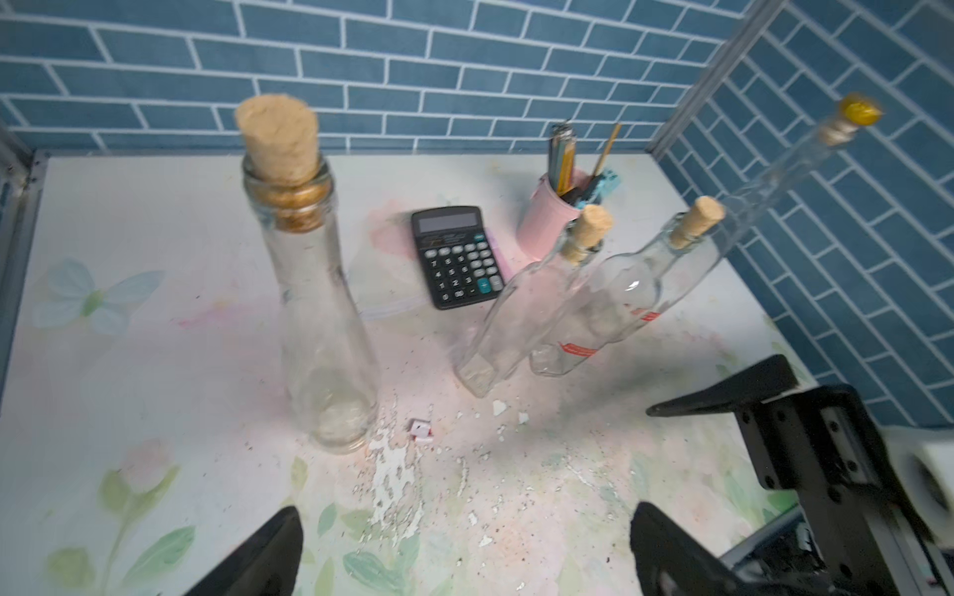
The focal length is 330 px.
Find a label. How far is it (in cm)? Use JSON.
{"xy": [571, 348], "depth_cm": 39.2}
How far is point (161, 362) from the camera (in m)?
0.36
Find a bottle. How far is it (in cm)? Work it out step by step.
Pixel: (518, 321)
Endpoints: (511, 279), (557, 315)
Span in the image = sqrt((557 - 511)**2 + (315 - 279)**2) = 58 px
Real span ~ 4.8 cm
Distance from the camera = focal length * real span / span in the image = 330 * 4.8 / 58 = 27.3 cm
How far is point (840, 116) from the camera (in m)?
0.27
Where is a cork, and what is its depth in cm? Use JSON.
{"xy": [707, 212], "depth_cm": 24.9}
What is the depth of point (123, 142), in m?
0.47
